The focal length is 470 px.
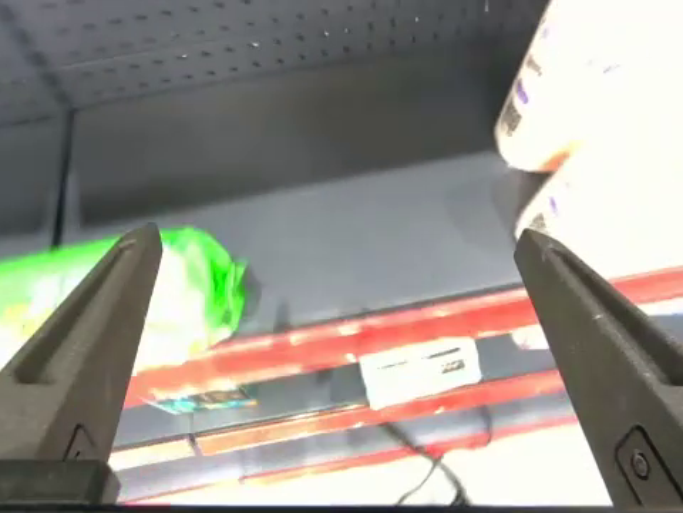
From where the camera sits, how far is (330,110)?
492 mm

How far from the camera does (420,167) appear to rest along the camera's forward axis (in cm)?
45.4

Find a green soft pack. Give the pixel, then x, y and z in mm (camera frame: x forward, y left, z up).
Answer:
(2, 302), at (282, 213, -29)

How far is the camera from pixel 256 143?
47.1cm

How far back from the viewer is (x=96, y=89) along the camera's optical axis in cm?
48.1

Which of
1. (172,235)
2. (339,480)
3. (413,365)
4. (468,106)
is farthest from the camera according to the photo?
(339,480)

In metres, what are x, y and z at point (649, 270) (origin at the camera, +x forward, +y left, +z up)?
(0.381, -0.237, -0.011)

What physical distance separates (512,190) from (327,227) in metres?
0.169

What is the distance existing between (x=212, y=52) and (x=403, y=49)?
8.10 inches

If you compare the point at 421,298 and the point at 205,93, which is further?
the point at 205,93

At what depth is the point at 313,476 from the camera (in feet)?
3.398

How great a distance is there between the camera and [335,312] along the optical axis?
0.377 meters

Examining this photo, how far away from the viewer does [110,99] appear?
1.621 feet

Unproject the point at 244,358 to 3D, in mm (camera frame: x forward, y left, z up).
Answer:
(370, 77, -81)

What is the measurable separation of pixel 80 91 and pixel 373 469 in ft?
3.025

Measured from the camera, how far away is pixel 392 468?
41.29 inches

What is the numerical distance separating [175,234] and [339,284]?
0.469 feet

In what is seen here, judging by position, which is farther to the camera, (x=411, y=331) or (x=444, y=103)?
(x=444, y=103)
